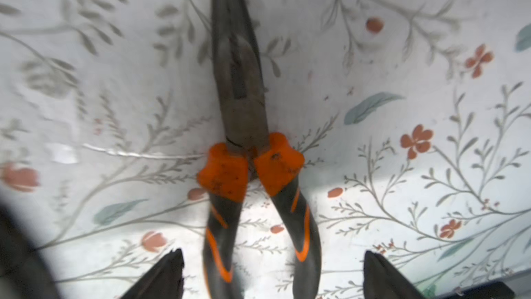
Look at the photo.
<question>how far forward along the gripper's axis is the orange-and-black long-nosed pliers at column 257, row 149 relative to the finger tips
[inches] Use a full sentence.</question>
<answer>Depth-wise, along the approach, the orange-and-black long-nosed pliers at column 257, row 149 lies in front of the fingers by 0.7 inches.</answer>
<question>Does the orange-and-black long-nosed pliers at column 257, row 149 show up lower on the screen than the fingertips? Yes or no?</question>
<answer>No.</answer>
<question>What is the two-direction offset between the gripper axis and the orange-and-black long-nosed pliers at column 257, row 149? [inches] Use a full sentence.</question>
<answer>To line the gripper up with the orange-and-black long-nosed pliers at column 257, row 149 in its own frame, it should move 0.3 inches left and 1.6 inches up.</answer>
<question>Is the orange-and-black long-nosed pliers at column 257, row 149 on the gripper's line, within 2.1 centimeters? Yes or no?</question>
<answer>no</answer>
